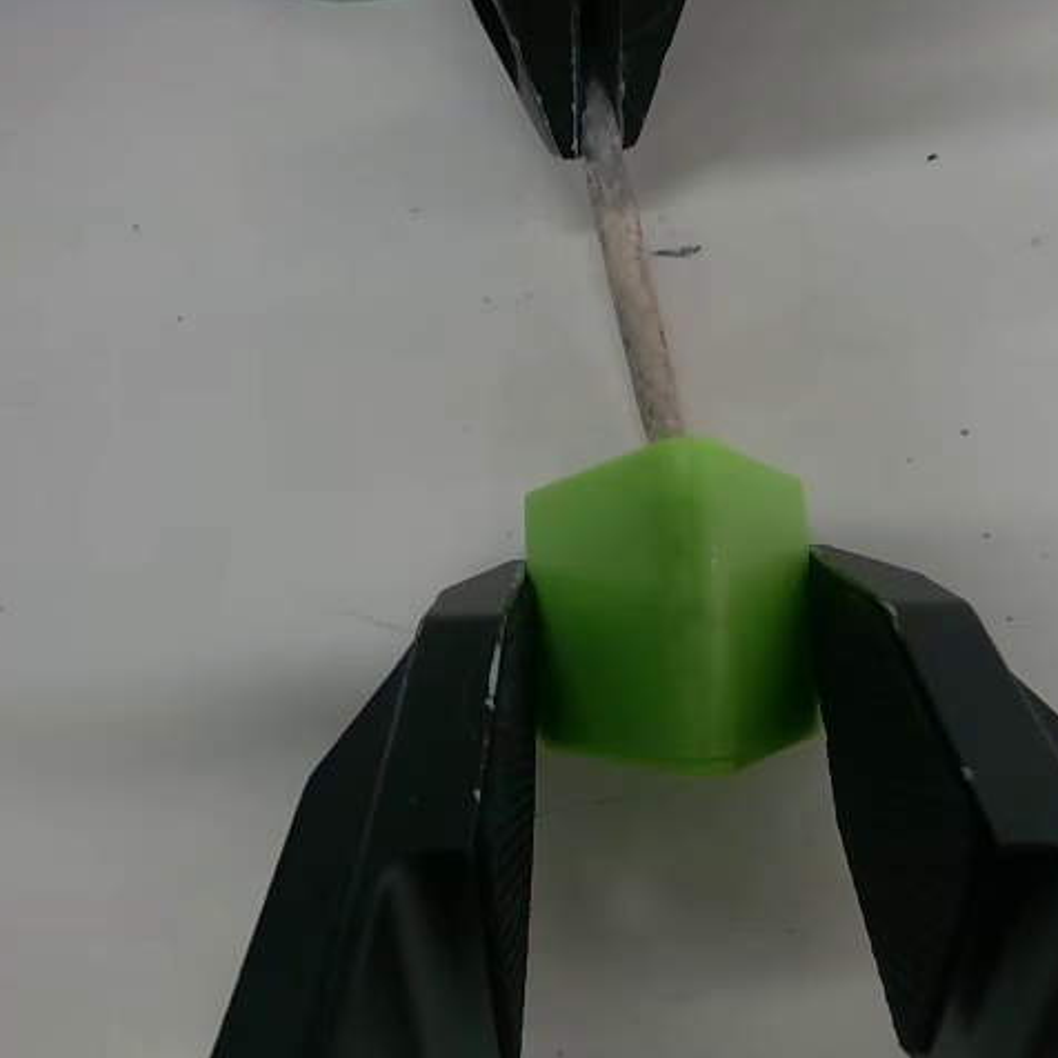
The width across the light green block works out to 2.8 centimeters.
